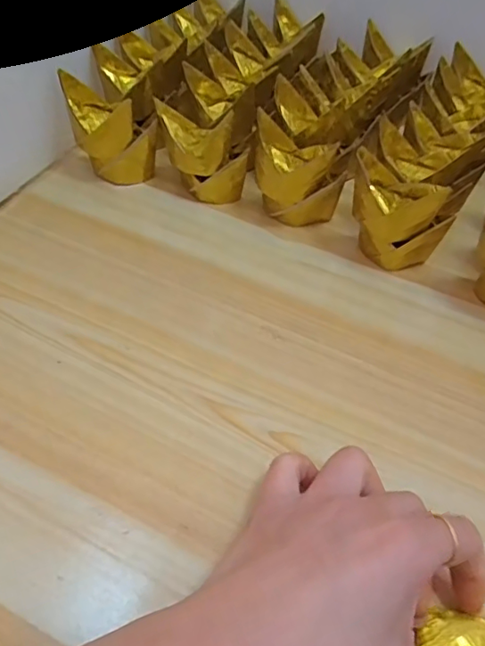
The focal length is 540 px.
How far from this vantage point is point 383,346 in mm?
316

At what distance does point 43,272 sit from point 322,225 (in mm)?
189

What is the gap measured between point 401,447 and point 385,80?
10.41 inches

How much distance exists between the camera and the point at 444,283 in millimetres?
356

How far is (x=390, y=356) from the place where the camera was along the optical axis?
12.24 inches

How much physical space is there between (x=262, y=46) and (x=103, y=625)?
42.3cm

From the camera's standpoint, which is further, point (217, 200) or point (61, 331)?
point (217, 200)

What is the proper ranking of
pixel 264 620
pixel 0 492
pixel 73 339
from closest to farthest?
pixel 264 620 → pixel 0 492 → pixel 73 339

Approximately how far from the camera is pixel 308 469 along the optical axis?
9.56 inches

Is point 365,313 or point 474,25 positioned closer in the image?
point 365,313

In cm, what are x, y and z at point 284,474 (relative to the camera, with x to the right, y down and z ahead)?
(1.8, 6.6, 23.4)

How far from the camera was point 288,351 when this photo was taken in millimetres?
309

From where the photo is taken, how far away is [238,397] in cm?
28.6

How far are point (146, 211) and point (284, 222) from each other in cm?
9.7

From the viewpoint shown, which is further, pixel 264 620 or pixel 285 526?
pixel 285 526

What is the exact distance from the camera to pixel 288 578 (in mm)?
172

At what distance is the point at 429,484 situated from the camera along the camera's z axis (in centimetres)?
26.0

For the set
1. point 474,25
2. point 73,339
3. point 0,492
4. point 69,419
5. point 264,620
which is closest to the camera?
point 264,620

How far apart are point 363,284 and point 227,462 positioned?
154 millimetres

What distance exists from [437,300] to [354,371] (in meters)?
0.085

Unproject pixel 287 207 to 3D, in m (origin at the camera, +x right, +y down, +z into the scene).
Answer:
(0.031, -0.078, 0.370)

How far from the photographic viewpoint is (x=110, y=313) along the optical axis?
0.320 meters

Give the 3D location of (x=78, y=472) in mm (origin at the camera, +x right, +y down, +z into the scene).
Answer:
(-78, 71, 255)
